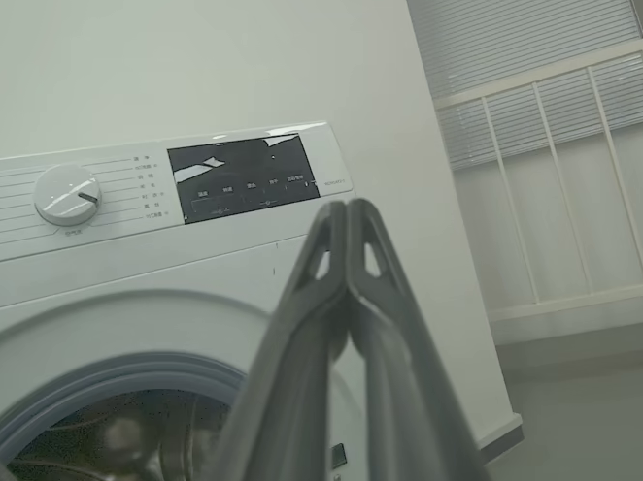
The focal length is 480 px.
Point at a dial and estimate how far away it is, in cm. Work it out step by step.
Pixel: (67, 188)
Endpoints: (67, 165), (67, 225)
Size in the image = 225 − 165 = 60 px
Actual size ≈ 5.7 cm
Depth = focal length × actual size ÷ size in the image = 480 × 5.7 ÷ 60 = 45.6 cm
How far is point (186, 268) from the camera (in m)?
0.475
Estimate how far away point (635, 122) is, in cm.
177.2
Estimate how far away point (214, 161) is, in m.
0.527
